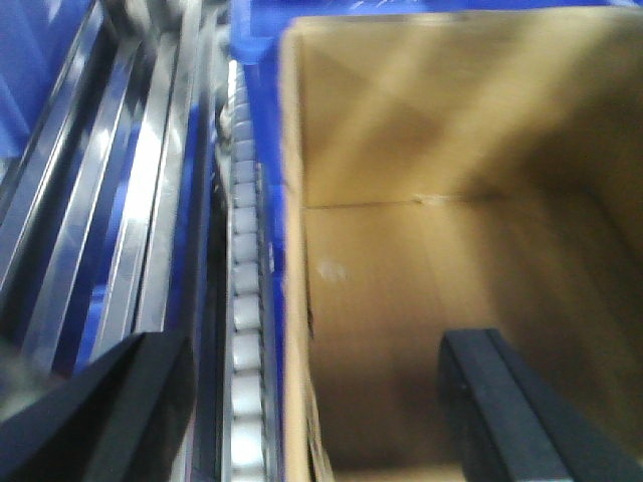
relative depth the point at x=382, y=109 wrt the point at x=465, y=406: 319 millimeters.
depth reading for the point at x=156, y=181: 532 millimeters.
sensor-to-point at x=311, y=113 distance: 413 millimeters.
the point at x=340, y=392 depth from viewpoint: 391 millimeters.
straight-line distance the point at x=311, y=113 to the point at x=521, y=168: 217 millimeters.
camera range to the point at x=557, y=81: 399 millimeters.
